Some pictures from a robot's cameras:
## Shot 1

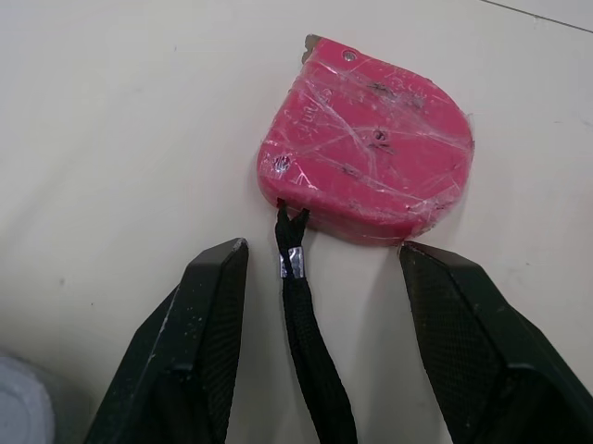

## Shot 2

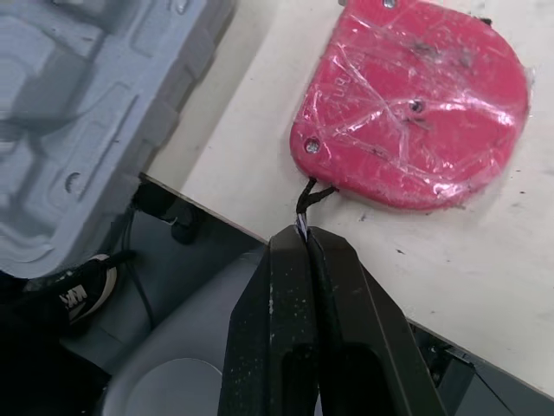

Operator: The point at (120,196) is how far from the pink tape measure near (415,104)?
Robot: Around 0.095 meters.
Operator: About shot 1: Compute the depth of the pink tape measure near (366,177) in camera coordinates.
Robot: Around 0.099 meters.
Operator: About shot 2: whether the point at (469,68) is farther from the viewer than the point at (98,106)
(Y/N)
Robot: N.
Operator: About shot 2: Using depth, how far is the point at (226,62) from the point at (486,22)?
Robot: Around 0.089 meters.
